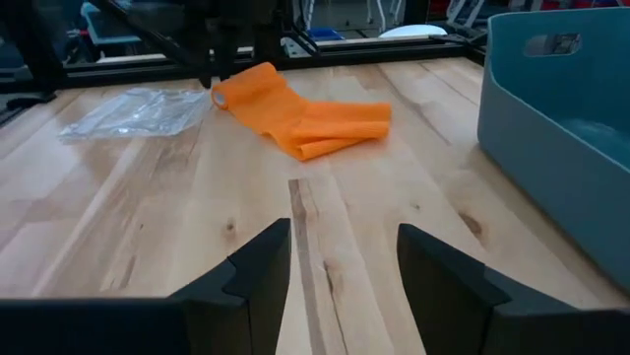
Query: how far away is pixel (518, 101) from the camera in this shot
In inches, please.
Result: 9.8 in.
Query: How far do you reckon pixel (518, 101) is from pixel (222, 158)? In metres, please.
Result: 0.274 m.
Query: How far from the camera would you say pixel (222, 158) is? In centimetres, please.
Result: 33.6 cm.
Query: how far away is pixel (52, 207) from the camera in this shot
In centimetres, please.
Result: 27.9 cm.
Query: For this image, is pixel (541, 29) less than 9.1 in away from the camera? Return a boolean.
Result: False
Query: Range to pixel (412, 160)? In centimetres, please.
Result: 32.1 cm.
